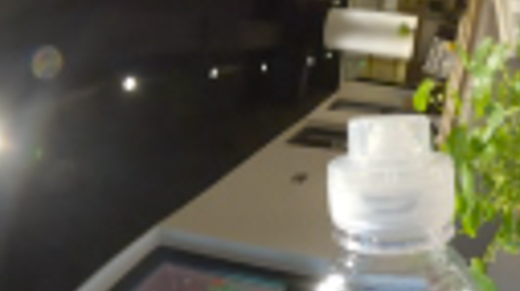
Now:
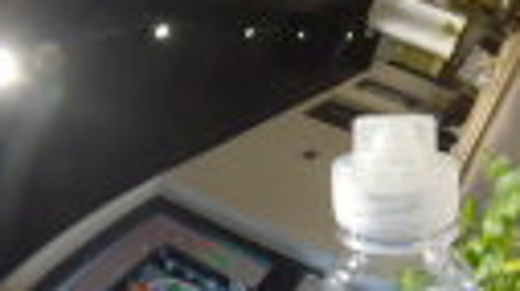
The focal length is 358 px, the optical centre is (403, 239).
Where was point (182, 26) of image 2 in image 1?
[148, 78]
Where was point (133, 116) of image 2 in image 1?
[118, 176]
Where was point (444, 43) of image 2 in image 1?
[402, 44]
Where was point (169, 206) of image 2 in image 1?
[173, 254]
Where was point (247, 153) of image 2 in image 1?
[238, 189]
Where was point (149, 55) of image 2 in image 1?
[122, 110]
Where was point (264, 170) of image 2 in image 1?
[258, 200]
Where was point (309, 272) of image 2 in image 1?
hidden
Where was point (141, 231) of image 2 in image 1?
[149, 281]
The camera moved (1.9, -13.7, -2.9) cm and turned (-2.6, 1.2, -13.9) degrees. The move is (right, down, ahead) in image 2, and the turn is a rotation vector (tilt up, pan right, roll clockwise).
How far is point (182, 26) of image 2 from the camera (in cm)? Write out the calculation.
Match in image 1: (148, 78)
Lens distortion: too large to triangulate
Depth by eye ≈ 177.5 cm
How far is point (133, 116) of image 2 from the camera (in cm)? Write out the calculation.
Match in image 1: (118, 176)
Lens distortion: too large to triangulate
Depth by eye ≈ 173.1 cm
